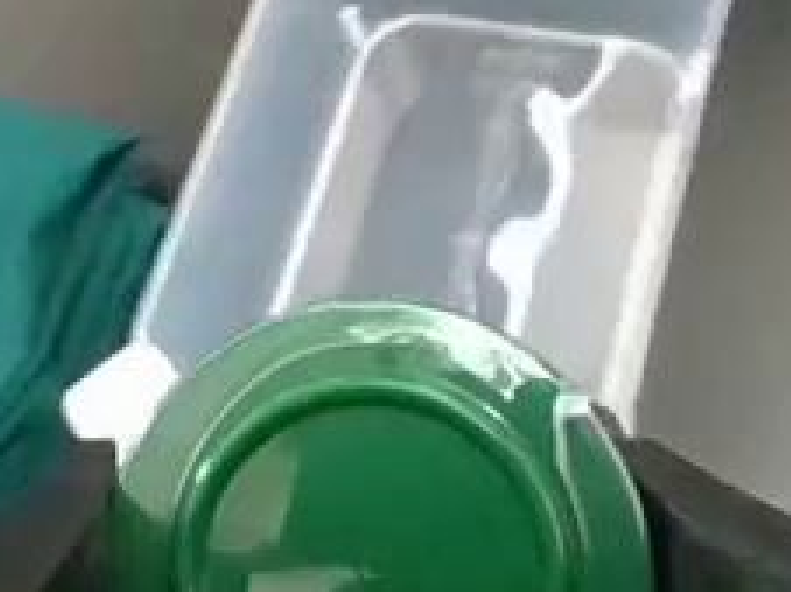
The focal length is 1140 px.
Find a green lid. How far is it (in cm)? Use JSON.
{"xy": [379, 537], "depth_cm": 8.9}
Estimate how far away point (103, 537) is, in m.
0.089
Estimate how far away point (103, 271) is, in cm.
42.3
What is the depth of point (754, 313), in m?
0.369
